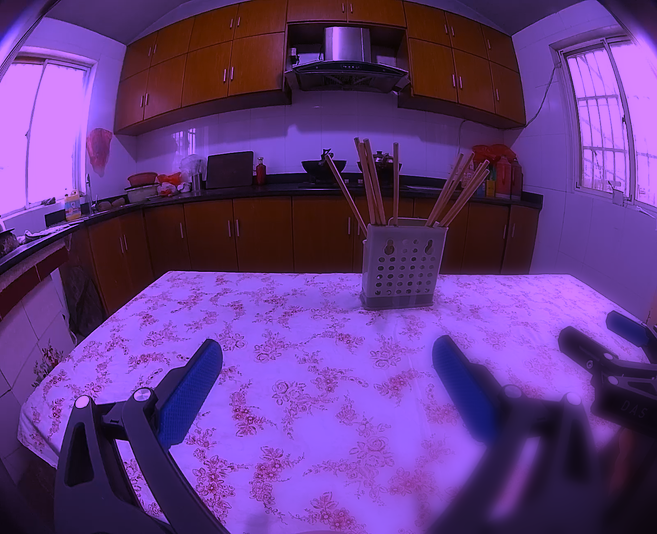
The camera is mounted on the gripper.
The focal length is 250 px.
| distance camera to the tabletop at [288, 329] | 35 cm |
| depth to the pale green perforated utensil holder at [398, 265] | 38 cm |
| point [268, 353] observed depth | 30 cm |
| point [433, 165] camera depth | 188 cm |
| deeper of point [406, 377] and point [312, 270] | Point [312, 270] |
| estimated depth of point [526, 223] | 147 cm |
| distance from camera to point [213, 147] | 182 cm |
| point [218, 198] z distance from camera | 143 cm |
